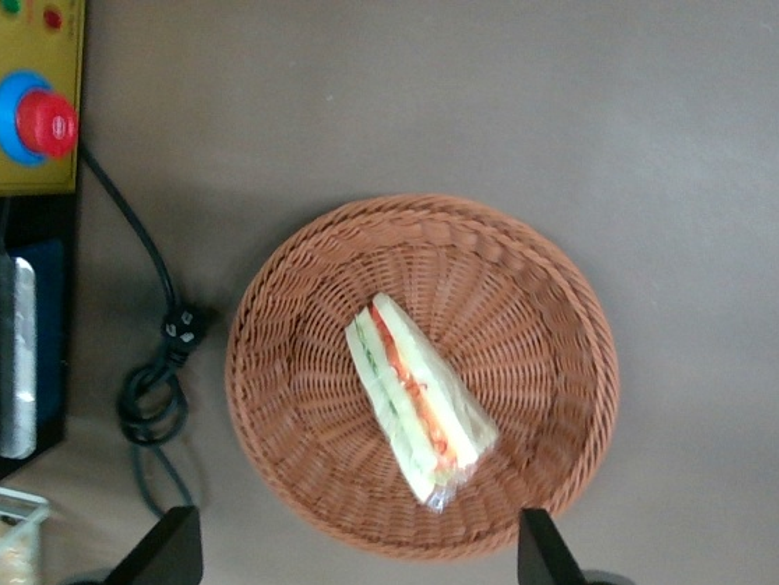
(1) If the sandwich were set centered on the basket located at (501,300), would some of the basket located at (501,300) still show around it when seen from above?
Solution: Yes.
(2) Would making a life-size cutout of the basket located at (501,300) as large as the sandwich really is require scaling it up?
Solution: No.
